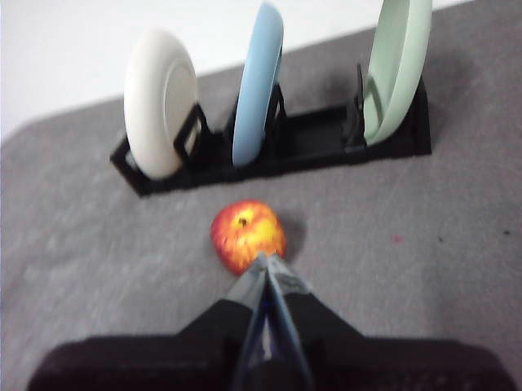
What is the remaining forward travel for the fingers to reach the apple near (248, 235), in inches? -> The apple near (248, 235): 7in.
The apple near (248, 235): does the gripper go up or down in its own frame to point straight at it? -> The gripper should go down.
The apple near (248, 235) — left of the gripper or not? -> Yes
